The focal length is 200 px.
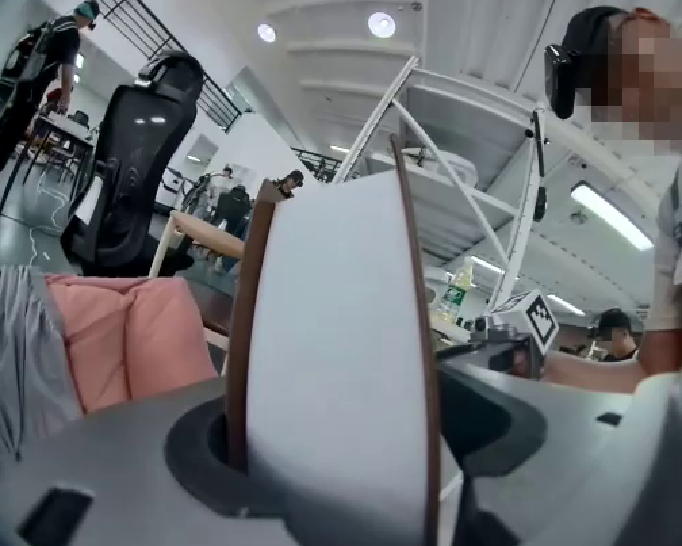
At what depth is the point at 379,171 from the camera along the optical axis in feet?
2.265

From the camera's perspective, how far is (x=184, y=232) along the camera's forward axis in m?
0.509

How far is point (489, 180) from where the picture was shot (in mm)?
921

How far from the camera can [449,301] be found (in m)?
0.618

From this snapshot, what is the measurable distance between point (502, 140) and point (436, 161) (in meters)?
0.351

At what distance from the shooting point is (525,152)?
1.893ft

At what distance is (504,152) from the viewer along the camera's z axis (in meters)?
0.678

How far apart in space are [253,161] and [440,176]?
4.996m

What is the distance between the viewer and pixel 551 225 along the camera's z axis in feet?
6.469

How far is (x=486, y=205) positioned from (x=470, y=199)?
0.097m

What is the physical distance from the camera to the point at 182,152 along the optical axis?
13.360ft

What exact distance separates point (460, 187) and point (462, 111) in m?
0.459

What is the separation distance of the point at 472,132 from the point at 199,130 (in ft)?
20.825

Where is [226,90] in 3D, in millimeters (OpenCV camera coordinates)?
(-3426, -5141, 4258)

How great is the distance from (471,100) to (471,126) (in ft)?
0.417

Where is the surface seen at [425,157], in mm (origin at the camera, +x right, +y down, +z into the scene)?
(340, -471, 719)

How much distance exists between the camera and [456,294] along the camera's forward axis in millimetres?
613

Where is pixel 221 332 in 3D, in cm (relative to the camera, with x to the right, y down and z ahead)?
(-37.4, 18.7, 59.1)
